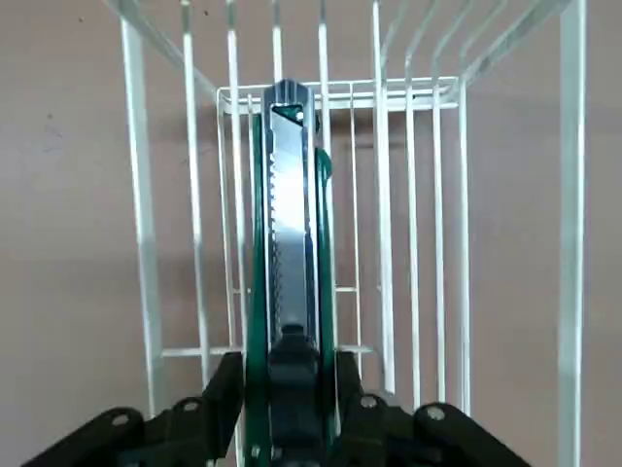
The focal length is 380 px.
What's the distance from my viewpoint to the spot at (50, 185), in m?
0.312 meters or so.
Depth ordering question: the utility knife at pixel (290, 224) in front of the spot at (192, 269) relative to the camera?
Yep
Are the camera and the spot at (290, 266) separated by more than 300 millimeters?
Nope
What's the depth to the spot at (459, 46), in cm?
The camera is 29.4 centimeters from the spot at (459, 46).
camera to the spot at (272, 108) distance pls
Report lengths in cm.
Somewhere near 15.4 centimeters.
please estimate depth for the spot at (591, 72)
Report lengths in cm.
It's about 29.1 centimeters away.
